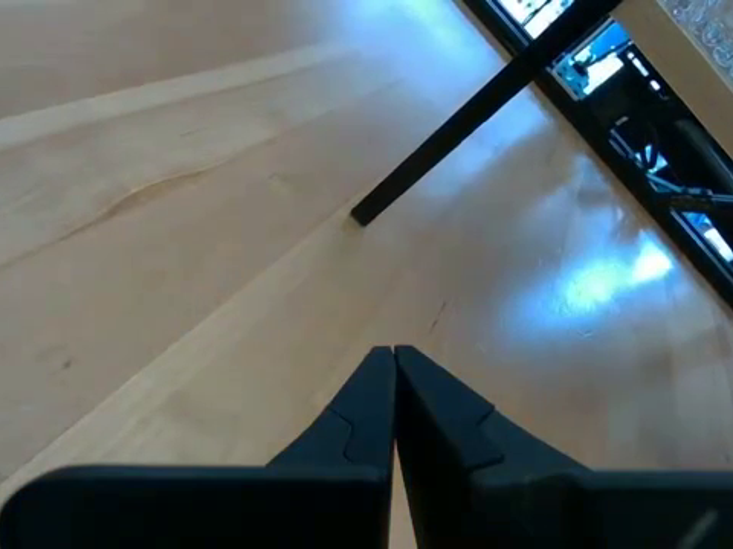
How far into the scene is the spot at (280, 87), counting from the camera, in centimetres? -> 27.0 cm
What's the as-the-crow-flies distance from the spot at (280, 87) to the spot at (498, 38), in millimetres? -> 465 mm
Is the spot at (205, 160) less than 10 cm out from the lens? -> nope
